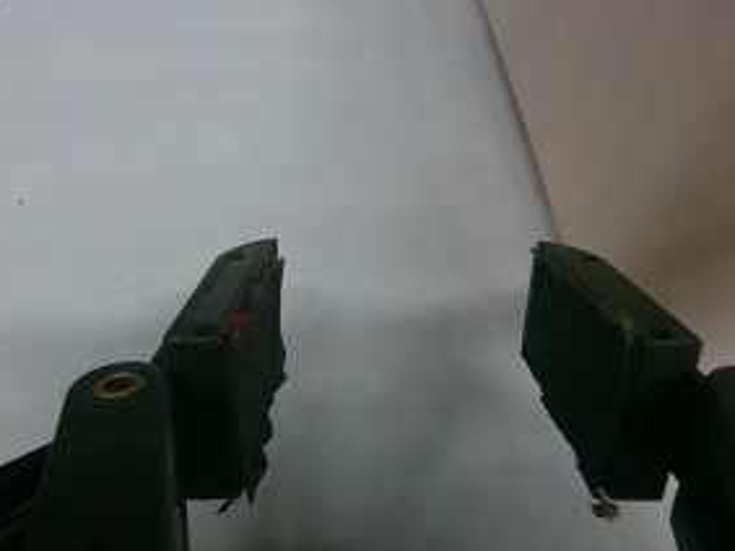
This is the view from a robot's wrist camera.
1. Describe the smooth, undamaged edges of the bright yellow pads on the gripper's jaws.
The pads on the jaws are dark, not bright yellow, and their edges are ragged and torn.
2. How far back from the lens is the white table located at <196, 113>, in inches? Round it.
7 inches.
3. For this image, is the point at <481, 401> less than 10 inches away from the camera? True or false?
True.
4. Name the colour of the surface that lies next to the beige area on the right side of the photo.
White or light grey.
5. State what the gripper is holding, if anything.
Nothing, it is empty.
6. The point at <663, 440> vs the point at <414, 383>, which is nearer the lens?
The point at <663, 440>.
